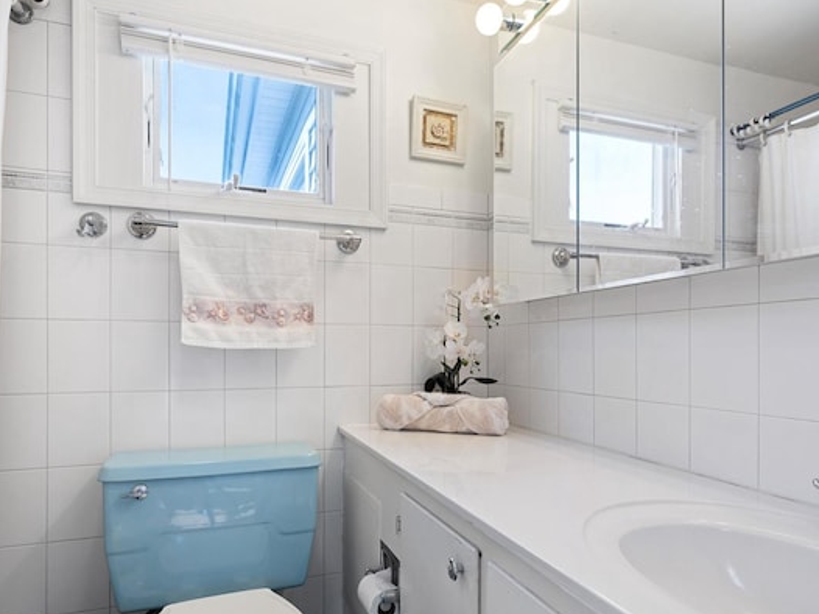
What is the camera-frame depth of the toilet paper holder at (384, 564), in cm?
124.0
